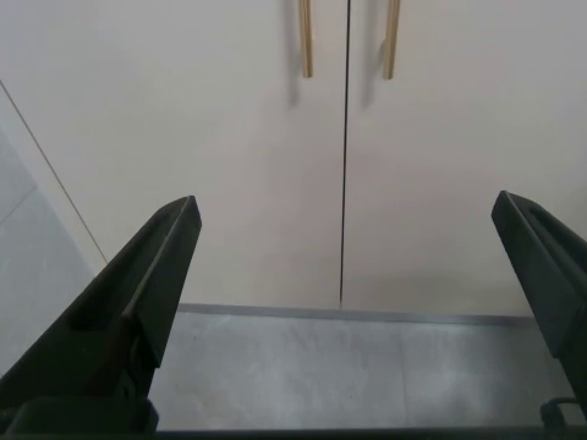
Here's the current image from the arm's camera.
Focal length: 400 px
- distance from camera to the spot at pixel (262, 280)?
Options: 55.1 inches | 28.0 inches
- 28.0 inches
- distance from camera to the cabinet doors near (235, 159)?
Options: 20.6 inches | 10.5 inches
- 20.6 inches
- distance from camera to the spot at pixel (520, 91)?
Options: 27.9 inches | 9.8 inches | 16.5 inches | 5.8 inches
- 16.5 inches
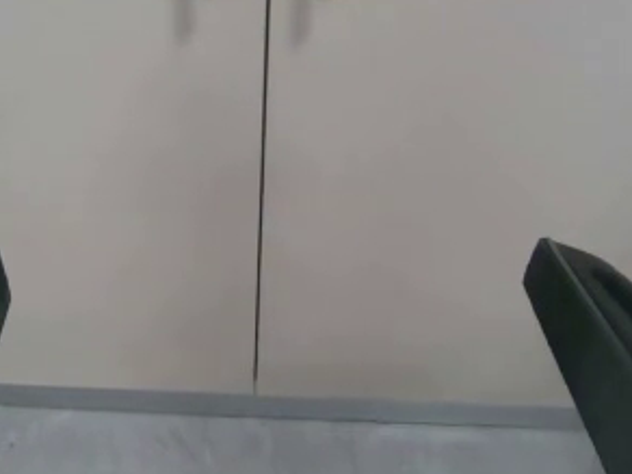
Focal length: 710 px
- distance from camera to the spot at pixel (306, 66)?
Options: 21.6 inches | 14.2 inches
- 21.6 inches
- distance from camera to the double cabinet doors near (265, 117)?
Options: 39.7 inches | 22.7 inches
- 22.7 inches
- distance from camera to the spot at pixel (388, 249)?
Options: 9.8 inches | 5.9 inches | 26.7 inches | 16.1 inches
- 26.7 inches
